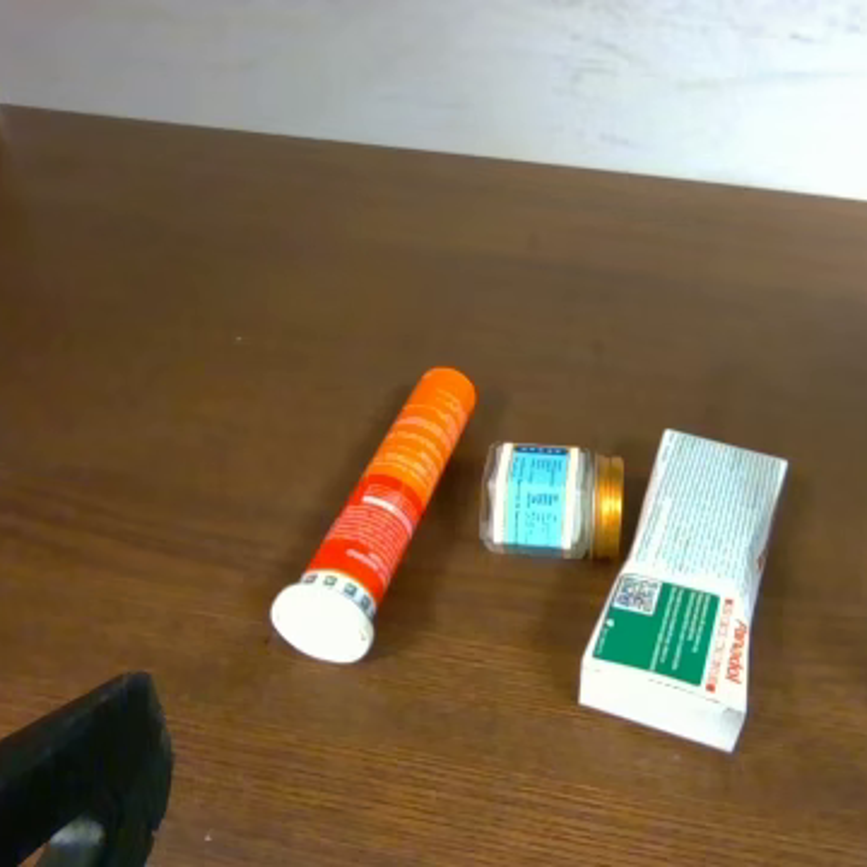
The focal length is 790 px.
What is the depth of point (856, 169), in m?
0.56
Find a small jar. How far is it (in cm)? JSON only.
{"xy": [547, 482], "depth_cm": 28.4}
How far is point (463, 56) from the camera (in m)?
0.56
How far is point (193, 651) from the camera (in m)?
0.27
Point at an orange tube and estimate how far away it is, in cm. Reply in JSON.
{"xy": [328, 603], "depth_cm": 25.2}
